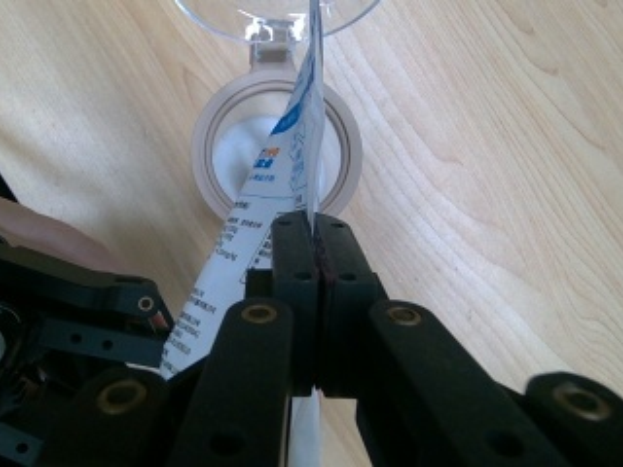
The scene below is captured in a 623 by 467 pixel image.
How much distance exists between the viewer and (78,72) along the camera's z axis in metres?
0.265

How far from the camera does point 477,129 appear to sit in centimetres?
30.7

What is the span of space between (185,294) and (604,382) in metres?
0.304

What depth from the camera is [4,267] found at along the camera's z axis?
12.1 cm

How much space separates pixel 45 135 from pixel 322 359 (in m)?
0.265

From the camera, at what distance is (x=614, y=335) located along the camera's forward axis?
323 mm

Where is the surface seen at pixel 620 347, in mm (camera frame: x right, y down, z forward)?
(220, 82, 324)

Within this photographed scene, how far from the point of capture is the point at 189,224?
10.87 inches

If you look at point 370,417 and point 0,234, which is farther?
point 0,234

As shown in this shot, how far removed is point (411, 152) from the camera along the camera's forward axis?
0.982ft

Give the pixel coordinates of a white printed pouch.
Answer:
(289, 160)

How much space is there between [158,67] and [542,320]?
1.044ft

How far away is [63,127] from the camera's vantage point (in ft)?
0.864

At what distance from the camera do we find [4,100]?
0.846 ft

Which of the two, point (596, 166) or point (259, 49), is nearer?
point (259, 49)

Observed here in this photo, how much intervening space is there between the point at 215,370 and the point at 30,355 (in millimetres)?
108

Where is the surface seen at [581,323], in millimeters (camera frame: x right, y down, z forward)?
(191, 65, 320)
